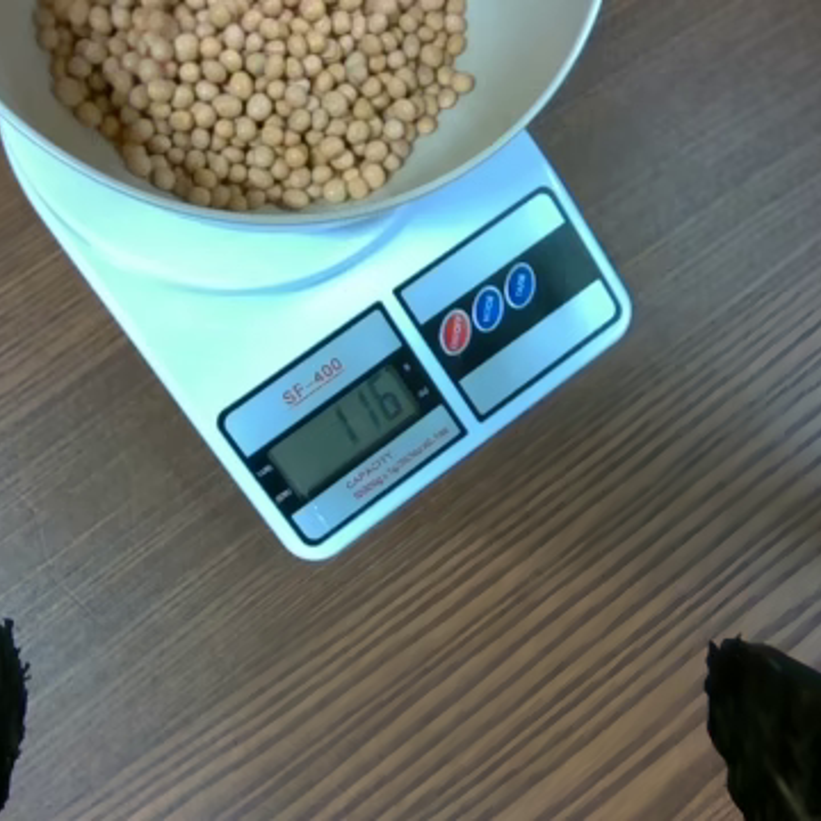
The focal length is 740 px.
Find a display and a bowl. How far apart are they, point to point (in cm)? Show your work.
Display: pixel (375, 409), depth ~ 25.3 cm
Bowl: pixel (527, 33), depth ~ 21.0 cm
Difference in the image plane ~ 11.6 cm
Depth difference = 25.3 - 21.0 = 4.3 cm
Straight-line distance = sqrt(difference in the image plane**2 + depth difference**2) = sqrt(11.6**2 + 4.3**2) = 12.4 cm
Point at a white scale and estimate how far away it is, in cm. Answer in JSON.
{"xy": [345, 372], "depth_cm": 24.9}
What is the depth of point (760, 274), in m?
0.29
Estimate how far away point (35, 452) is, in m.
0.25
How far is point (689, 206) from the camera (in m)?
0.29
